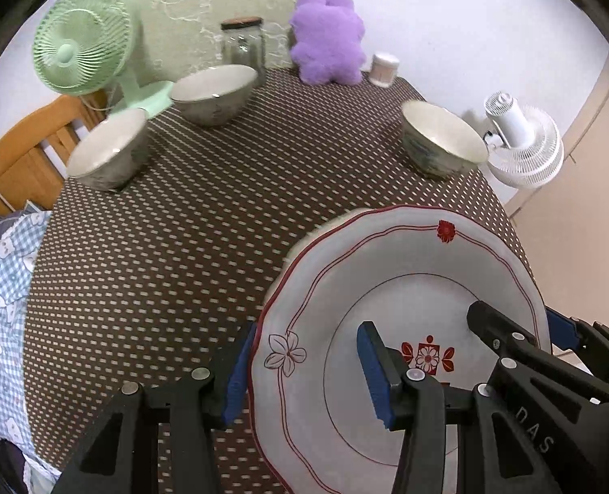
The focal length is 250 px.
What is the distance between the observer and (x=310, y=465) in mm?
75

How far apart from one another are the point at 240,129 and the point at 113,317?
282 millimetres

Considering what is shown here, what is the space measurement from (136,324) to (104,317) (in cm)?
4.4

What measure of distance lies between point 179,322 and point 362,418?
0.16 m

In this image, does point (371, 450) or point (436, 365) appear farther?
point (436, 365)

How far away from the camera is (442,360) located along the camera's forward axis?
0.11 m

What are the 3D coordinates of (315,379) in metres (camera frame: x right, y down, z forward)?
(0.005, 0.061, 0.103)

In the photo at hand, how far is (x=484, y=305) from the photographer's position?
10.9cm

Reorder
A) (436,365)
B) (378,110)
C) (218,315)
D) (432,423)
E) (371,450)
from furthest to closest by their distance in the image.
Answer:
(378,110)
(218,315)
(436,365)
(371,450)
(432,423)

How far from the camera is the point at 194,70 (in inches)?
15.94

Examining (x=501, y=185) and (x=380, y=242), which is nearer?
(x=380, y=242)

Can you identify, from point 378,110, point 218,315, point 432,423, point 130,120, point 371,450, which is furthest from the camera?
point 378,110

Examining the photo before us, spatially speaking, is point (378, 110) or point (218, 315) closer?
point (218, 315)

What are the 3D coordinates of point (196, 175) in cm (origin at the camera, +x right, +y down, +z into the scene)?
(-12.7, -8.6, 26.6)

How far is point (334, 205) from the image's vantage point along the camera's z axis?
0.827ft

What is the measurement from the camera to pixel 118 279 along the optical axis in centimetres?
19.9

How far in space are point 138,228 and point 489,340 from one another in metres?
0.32

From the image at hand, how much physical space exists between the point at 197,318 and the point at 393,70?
0.53m

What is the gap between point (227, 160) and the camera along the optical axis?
28.0 cm

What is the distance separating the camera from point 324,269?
0.11 meters

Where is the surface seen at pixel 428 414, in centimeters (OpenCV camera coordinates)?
(3.5, 4.7, 5.2)

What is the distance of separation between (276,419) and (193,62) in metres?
0.61

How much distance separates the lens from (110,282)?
0.644 ft
